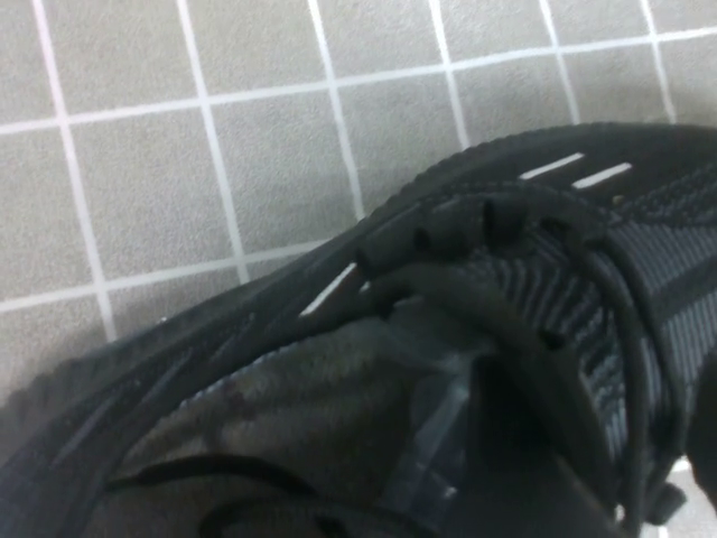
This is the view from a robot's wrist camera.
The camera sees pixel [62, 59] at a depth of 19.0 cm.
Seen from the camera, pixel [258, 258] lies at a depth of 19.9 cm.
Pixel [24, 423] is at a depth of 17.6 cm.
